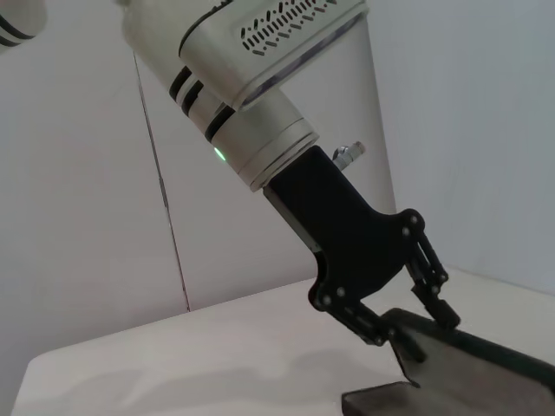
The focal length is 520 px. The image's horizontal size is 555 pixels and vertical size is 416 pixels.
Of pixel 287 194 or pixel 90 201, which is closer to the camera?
pixel 287 194

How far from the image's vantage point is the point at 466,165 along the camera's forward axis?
669mm

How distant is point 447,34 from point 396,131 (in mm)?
174

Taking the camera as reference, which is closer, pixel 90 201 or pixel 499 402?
pixel 499 402

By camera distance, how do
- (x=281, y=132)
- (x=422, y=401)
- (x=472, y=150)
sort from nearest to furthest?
1. (x=281, y=132)
2. (x=422, y=401)
3. (x=472, y=150)

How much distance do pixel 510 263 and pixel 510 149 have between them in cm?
14.3

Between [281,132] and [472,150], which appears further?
[472,150]

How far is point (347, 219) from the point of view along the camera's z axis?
0.976 ft

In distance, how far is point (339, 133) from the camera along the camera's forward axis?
803 mm

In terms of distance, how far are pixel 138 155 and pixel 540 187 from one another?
493 mm

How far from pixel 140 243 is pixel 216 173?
14.1 cm

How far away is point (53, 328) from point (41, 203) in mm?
167

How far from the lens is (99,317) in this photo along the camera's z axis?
71.8 cm

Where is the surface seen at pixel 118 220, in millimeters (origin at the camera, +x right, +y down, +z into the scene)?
(-222, 15, 709)

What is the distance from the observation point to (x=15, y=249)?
2.211 ft

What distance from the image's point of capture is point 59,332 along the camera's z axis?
27.72 inches

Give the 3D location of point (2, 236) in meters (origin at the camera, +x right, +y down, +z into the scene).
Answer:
(-0.353, 0.033, 0.667)

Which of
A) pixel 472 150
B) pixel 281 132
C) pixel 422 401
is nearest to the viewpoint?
pixel 281 132

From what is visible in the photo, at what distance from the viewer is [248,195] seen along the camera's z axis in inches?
30.13

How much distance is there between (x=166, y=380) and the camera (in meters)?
0.52

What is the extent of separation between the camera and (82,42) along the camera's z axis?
26.03 inches

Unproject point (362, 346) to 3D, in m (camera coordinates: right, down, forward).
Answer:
(0.079, 0.137, 0.529)

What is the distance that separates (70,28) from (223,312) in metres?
0.41
